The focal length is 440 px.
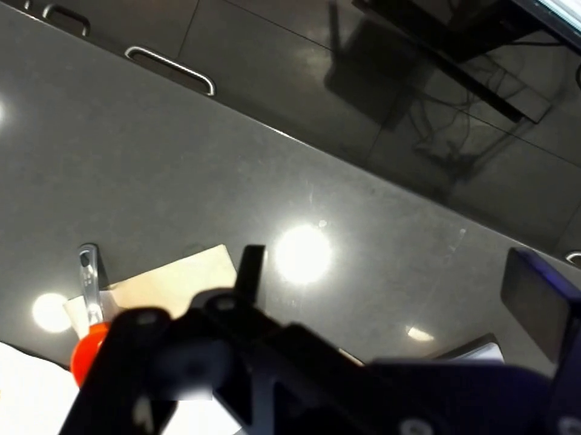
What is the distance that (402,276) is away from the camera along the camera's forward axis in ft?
1.261

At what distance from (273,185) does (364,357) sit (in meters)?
0.177

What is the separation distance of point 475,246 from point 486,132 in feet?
3.178

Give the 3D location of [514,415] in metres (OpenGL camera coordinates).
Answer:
(0.042, -0.037, -0.081)

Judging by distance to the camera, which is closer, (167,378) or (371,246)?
(167,378)

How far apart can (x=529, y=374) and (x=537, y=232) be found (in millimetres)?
1351

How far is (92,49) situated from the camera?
0.371m

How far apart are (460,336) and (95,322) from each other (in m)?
0.322

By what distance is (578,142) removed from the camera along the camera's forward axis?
1207 millimetres

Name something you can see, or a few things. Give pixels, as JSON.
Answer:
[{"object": "clip", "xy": [486, 353]}]

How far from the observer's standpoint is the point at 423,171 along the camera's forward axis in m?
1.255

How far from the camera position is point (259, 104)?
1.230 metres

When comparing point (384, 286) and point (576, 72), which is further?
point (576, 72)

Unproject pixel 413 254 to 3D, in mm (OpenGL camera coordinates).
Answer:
(107, -32, -380)

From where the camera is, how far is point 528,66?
1.174 m

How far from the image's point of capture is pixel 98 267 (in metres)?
0.401

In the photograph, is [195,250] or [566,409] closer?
[566,409]

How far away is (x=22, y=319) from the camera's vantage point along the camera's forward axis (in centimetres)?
42.5
